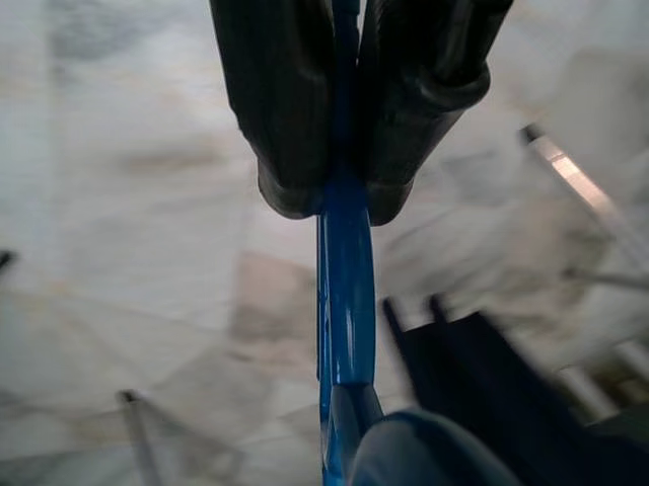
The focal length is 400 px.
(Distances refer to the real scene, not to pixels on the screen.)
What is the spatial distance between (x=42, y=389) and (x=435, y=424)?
1.11 m

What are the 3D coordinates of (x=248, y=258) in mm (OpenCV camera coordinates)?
(-158, 17, 842)

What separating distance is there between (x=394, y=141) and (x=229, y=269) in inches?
31.88

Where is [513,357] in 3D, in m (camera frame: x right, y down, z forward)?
(0.354, 0.203, 0.765)

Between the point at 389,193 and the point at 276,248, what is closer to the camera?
the point at 389,193

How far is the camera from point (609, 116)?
836 millimetres

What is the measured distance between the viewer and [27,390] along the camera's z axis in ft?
2.96

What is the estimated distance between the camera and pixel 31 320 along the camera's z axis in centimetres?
82.8

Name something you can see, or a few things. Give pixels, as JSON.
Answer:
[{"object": "blue hanger", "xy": [344, 314]}]

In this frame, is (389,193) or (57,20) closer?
(389,193)

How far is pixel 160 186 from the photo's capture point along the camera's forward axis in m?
0.76

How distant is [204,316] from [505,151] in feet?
2.37

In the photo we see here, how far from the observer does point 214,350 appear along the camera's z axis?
950 millimetres

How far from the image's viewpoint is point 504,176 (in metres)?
0.85

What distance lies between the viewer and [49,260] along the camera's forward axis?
78.5 cm

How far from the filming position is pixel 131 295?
2.753 ft

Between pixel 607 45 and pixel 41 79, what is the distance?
3.260 ft

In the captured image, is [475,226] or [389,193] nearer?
[389,193]
